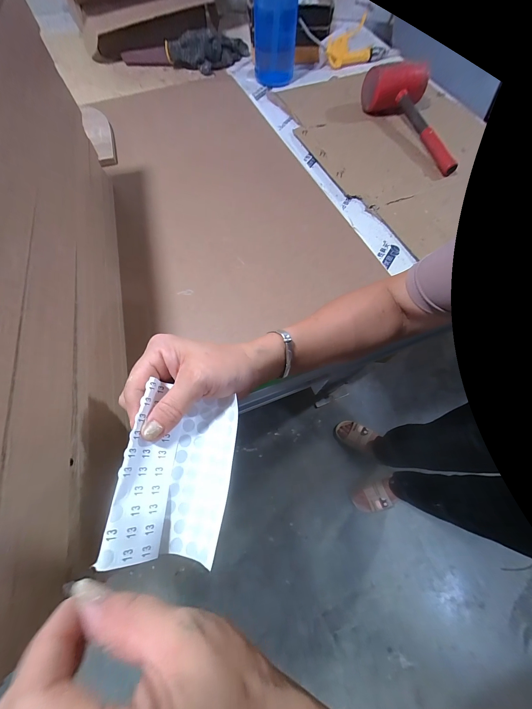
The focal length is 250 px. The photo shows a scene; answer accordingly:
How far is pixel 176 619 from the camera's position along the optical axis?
0.384ft

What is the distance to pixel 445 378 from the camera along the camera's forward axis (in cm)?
127.4

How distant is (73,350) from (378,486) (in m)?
1.177

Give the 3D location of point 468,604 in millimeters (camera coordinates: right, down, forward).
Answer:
(772, 955, 949)

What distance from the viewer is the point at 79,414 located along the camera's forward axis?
205 millimetres

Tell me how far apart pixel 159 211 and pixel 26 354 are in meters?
0.404

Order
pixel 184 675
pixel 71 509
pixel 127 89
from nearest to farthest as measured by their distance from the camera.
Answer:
1. pixel 184 675
2. pixel 71 509
3. pixel 127 89

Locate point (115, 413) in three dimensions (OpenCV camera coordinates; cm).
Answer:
(-16.3, 6.4, 26.9)

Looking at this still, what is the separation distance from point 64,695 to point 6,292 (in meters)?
0.213

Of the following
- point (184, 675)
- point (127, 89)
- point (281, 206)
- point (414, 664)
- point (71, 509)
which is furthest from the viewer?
point (414, 664)

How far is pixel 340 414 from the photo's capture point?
4.051 ft

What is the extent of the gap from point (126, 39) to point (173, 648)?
4.044 ft

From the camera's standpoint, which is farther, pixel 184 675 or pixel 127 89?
pixel 127 89

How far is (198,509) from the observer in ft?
0.620

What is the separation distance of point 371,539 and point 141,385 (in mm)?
1236

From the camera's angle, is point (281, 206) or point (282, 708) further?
point (281, 206)

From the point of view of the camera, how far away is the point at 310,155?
55.5 centimetres

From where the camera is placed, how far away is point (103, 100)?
63.3 cm

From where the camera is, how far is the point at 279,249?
41.6 cm

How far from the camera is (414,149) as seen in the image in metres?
0.559

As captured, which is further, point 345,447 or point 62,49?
point 345,447

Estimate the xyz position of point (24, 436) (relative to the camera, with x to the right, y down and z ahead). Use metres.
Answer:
(-0.154, 0.052, 0.158)

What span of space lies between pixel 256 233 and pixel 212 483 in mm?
394
